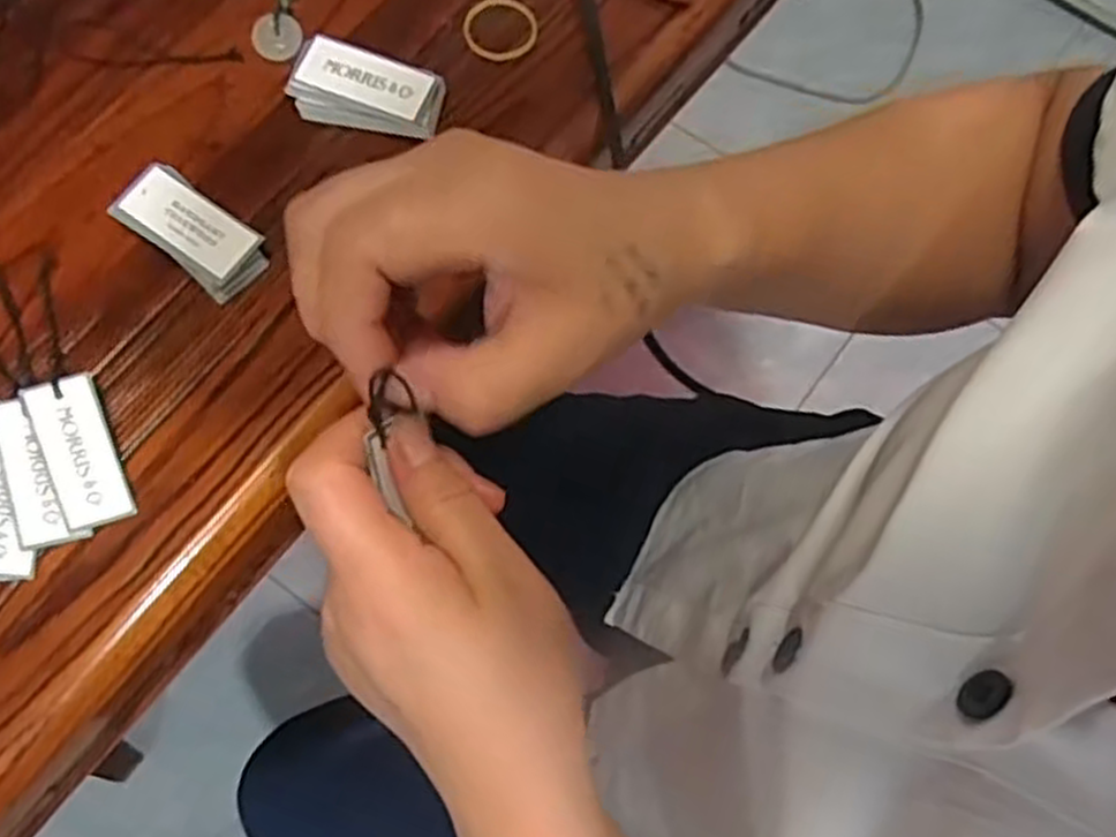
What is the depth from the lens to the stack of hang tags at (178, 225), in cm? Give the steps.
Opposite edges: (130, 183), (253, 281)
True span across the line of sight ≈ 6.4 cm
Span in pixels = √((253 - 130)² + (281 - 183)²) = 157 px
Focal length ≈ 900 px
Distance = focal length × true span / span in pixels = 900 × 6.4 / 157 = 36.7 cm
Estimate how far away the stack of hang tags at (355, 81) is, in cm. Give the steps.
Opposite edges: (291, 71), (439, 121)
True span across the line of sight ≈ 6.6 cm
Span in pixels = √((439 - 291)² + (121 - 71)²) = 156 px
Distance = focal length × true span / span in pixels = 900 × 6.6 / 156 = 38.1 cm
